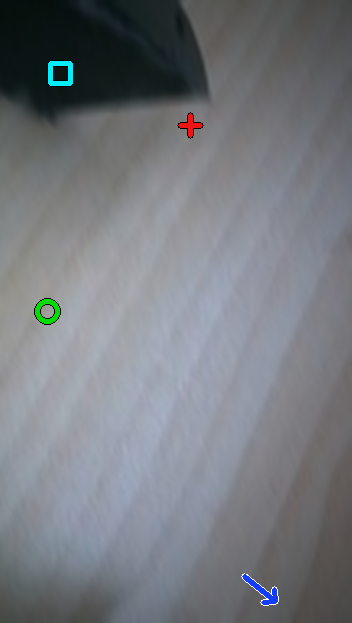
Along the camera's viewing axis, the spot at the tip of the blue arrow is 12cm out.
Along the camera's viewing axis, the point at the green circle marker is 10cm out.
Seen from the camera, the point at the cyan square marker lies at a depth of 8cm.
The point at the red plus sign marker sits 11cm from the camera.
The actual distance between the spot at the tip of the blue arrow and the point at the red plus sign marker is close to 8cm.
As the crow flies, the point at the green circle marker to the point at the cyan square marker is 4cm.
